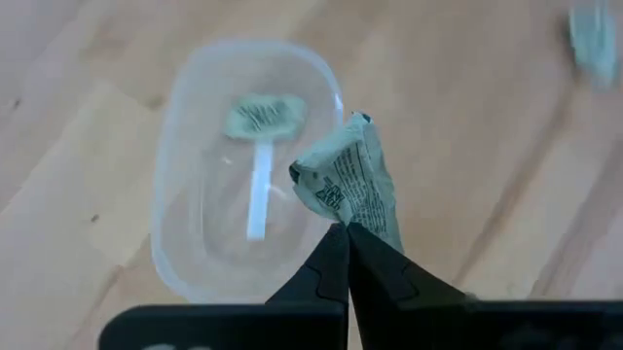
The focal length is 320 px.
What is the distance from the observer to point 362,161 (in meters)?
0.11

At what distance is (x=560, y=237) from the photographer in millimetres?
209

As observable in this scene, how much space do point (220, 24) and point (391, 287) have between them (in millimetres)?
225

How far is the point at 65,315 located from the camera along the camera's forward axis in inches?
8.12

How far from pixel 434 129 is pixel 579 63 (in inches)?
4.56

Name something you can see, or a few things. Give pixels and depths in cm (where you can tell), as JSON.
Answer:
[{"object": "clear bin", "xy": [196, 195]}, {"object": "green-white packet", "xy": [349, 183], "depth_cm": 10.8}]

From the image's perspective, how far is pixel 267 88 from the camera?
22.0 centimetres

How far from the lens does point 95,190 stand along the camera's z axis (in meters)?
0.21

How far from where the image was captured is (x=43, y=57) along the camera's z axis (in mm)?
224

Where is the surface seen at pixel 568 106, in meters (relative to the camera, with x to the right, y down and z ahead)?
(0.178, -0.050, 0.218)

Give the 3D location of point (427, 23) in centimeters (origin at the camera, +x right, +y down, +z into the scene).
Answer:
(8.2, -11.1, 22.5)

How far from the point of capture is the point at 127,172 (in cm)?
21.5

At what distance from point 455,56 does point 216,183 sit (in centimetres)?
18.9

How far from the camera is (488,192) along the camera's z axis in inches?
8.36

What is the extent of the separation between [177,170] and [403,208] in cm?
15.6
